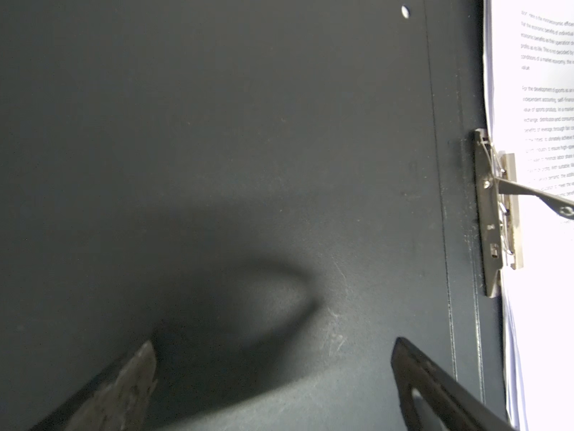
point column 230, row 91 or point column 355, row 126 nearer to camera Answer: Point column 230, row 91.
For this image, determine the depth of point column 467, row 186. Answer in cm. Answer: About 15.5 cm.
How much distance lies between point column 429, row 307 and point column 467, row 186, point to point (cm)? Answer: About 7.2 cm.
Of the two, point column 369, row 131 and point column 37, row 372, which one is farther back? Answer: Point column 369, row 131.
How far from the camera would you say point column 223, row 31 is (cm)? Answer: About 10.3 cm.
